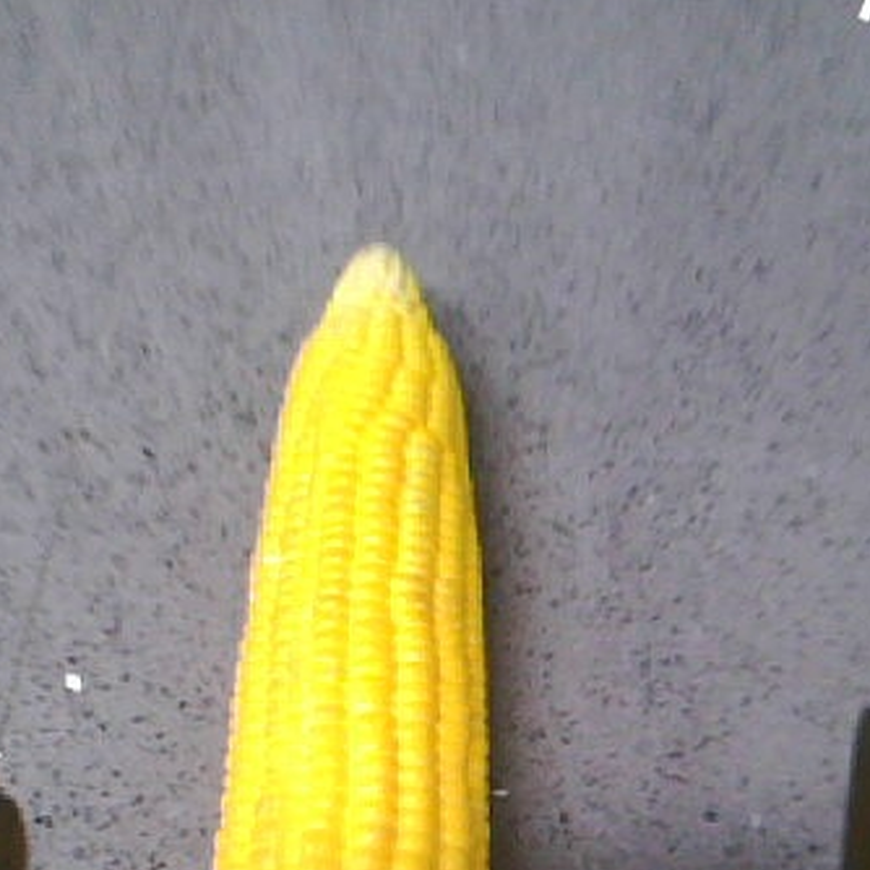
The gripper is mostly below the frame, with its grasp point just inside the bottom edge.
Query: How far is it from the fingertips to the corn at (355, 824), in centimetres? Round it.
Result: Looks like 11 cm.
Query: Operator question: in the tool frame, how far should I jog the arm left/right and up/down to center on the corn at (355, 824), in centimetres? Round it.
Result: Shift 1 cm to the left and 6 cm down.
